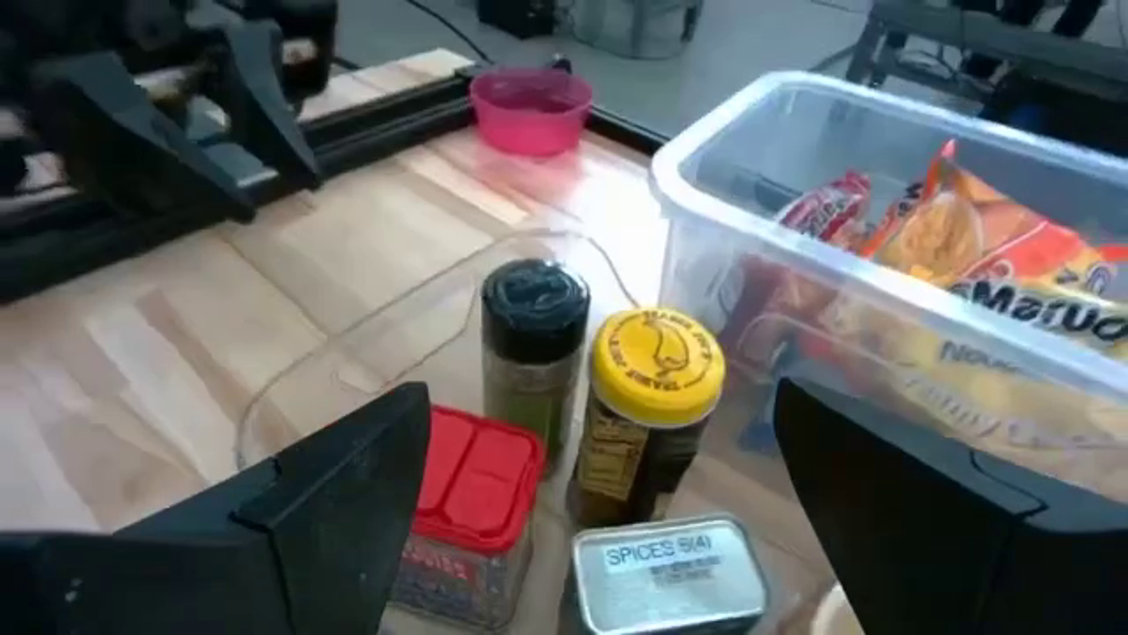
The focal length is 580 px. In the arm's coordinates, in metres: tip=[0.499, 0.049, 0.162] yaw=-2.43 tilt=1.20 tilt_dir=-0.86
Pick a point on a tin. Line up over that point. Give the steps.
Tin: at (665, 574)
Going straight down, the gripper lands at: (591, 618)
Offset right in the picture ≈ 0.025 m
Offset up in the picture ≈ 0.014 m
Picture right, in the arm's axes = (cos(yaw), sin(yaw)) = (cos(-2.43), sin(-2.43)) = (-0.757, -0.653)
Picture up, in the arm's axes = (-sin(yaw), cos(yaw)) = (0.653, -0.757)
Move = offset right · picture right + offset up · picture up = 0.025 · (-0.757, -0.653) + 0.014 · (0.653, -0.757) = (-0.010, -0.027) m
Goal = tip + move = (0.499, 0.049) + (-0.010, -0.027) = (0.489, 0.022) m
Distance to move = √((-0.010)² + (-0.027)²) = 0.029 m
Lined up to begin with (within 0.02 m)? 0.029 ≥ 0.02, so no
